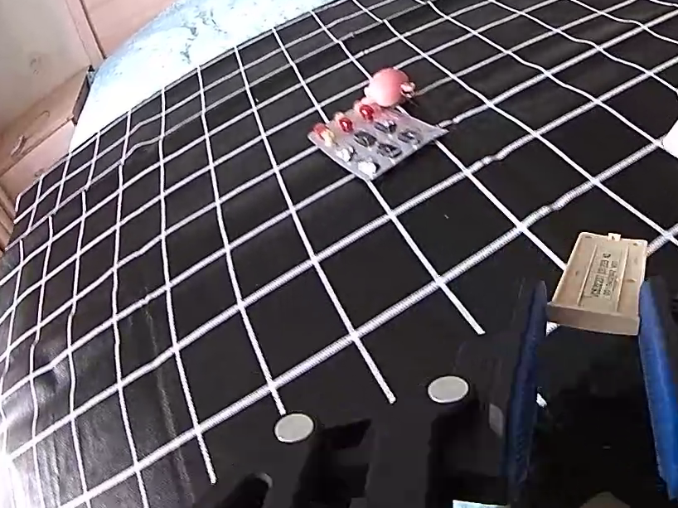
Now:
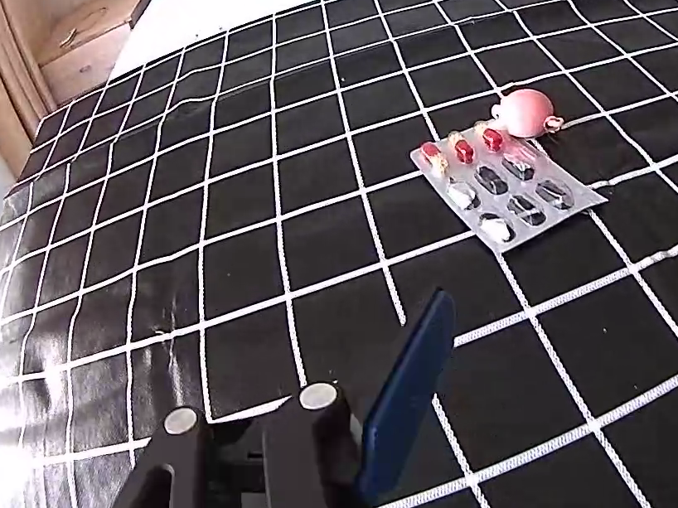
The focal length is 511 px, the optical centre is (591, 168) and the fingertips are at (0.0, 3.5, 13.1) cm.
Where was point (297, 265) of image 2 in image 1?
[231, 228]
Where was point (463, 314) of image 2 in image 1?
[346, 226]
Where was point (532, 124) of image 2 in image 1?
[392, 93]
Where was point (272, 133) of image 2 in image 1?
[207, 149]
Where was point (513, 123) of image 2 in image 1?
[377, 95]
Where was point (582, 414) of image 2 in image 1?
[430, 275]
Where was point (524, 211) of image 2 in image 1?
[389, 152]
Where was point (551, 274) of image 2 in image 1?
[408, 188]
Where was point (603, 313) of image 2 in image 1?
[445, 205]
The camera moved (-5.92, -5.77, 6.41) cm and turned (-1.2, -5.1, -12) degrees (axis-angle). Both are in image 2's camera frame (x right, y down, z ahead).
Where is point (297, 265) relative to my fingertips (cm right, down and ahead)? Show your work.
In image 1: (231, 228)
Lens distortion: too large to triangulate
Depth by eye ~ 20.2 cm
Right of the camera ~ -13.4 cm
Down from the camera ~ 4.4 cm
Offset = (right, down, depth) - fingertips = (-13.4, 4.4, 20.2) - (0.0, 3.5, 13.1) = (-13.4, 0.9, 7.1) cm
Would closing now pinch that exact spot? no
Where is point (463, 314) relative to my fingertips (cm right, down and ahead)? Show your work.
In image 1: (346, 226)
Lens distortion: noticeable, but triangulation still works here
Corrected for the turn = (346, 226) rotated by (1.2, 5.1, 12) degrees = (394, 168)
Disparity in y = 168 - 314 = -146 px
Pixels from centre = 168 - 168 = 0 px
Depth = (focal length * move down - pixels from centre * move ahead) / disparity = (511 * (-5.77) - 0 * 6.41) / (-146) = (-2948.47 - 0) / (-146) = -2948.47 / (-146) = 20.2 cm
Right of the camera ~ -5.3 cm
Down from the camera ~ 6.1 cm
Offset = (right, down, depth) - fingertips = (-5.3, 6.1, 20.2) - (0.0, 3.5, 13.1) = (-5.3, 2.6, 7.1) cm
Would closing now pinch that exact spot? no
